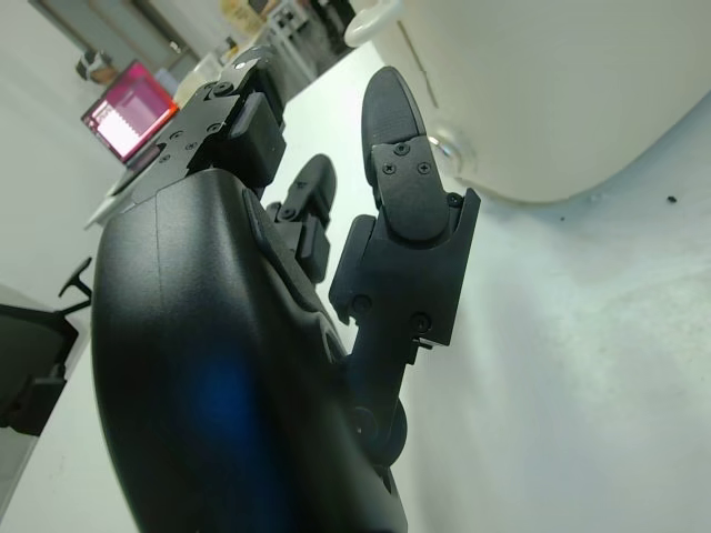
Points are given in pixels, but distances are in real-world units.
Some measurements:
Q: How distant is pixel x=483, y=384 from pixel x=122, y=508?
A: 26.5 cm or so.
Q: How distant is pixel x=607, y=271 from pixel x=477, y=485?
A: 9.8 cm or so.
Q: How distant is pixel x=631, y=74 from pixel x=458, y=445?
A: 15.7 cm or so.
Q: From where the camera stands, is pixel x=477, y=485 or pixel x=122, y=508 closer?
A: Pixel x=477, y=485.
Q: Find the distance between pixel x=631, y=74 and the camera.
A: I'd estimate 12.1 cm.
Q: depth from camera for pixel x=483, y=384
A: Estimated at 13.7 cm.
